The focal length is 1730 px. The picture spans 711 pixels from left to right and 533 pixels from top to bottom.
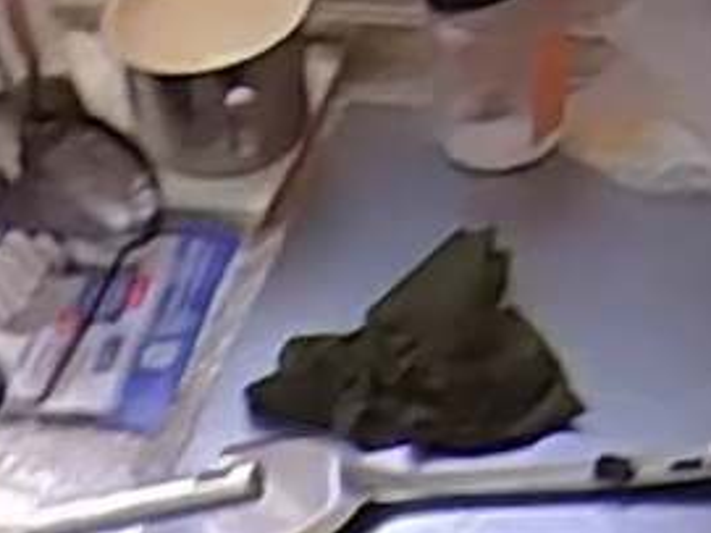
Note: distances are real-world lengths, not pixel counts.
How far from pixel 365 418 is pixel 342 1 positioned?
1.322 feet

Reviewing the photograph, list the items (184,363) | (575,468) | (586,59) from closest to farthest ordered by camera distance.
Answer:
(575,468) → (184,363) → (586,59)

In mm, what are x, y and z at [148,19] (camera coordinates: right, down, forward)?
(-152, -180, 1263)

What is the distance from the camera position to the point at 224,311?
1.151 meters

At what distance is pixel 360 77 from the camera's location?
1.317m

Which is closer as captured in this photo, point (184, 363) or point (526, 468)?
point (526, 468)

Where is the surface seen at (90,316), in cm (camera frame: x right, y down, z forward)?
(-18.2, 3.4, 119.0)

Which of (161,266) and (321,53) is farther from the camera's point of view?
(321,53)

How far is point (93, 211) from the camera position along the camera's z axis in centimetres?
108.4

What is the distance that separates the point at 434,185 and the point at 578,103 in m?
0.129

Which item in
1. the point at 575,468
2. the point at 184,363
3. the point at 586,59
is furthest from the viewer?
the point at 586,59

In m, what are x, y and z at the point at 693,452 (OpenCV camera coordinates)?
(0.194, 0.107, 0.988)

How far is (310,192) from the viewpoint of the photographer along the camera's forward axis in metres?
1.245

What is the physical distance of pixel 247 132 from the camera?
116.7cm

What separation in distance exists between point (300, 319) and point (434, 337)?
0.110 meters

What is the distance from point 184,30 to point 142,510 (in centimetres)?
61.3

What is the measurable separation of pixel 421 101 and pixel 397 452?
1.205 feet

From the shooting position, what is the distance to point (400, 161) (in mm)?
1271

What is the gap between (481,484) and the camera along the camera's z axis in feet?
3.284

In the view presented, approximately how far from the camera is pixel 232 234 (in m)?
1.213

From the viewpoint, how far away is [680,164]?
1175 millimetres

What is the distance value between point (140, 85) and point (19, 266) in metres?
0.167
